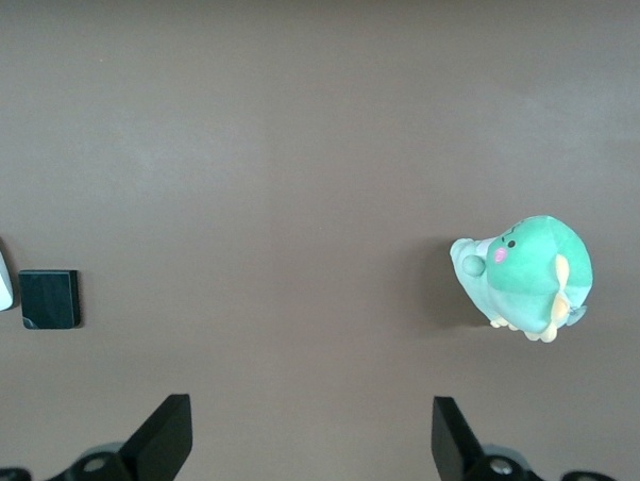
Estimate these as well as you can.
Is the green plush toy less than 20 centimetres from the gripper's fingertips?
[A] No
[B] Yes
A
